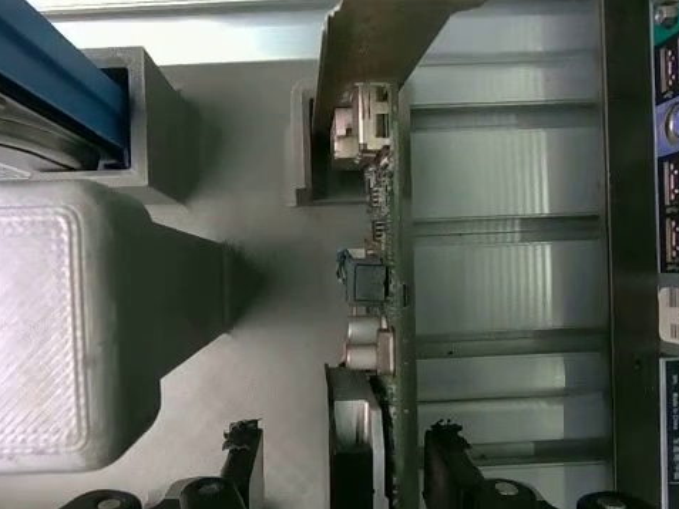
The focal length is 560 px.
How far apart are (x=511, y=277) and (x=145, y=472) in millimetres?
144

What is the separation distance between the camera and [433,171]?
0.198m

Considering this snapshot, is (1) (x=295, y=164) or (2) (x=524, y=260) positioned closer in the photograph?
(1) (x=295, y=164)

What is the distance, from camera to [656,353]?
7.27 inches

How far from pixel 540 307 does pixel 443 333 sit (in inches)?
1.38

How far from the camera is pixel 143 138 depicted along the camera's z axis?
150 millimetres

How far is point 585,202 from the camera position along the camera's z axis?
19.9 centimetres

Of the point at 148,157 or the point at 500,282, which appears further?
the point at 500,282

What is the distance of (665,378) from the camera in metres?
0.184

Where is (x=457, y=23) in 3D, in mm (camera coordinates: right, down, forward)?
(41, -80, 199)

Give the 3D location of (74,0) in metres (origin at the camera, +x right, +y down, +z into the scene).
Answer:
(-0.093, -0.089, 0.195)

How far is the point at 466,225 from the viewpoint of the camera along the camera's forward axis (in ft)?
0.651

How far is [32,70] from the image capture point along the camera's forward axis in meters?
0.104

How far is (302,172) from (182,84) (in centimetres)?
7.0

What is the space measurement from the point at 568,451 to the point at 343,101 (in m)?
0.150

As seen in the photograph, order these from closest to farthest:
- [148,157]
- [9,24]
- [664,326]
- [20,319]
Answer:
1. [20,319]
2. [9,24]
3. [148,157]
4. [664,326]

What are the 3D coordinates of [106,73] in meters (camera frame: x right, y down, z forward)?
(-0.064, -0.050, 0.152)

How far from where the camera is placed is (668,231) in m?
0.179

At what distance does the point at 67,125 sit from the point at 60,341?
3.71 inches

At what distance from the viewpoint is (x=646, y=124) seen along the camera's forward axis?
184 mm

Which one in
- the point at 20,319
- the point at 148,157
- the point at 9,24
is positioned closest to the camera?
the point at 20,319

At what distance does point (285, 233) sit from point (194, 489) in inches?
4.10

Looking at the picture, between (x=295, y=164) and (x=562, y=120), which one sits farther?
(x=562, y=120)
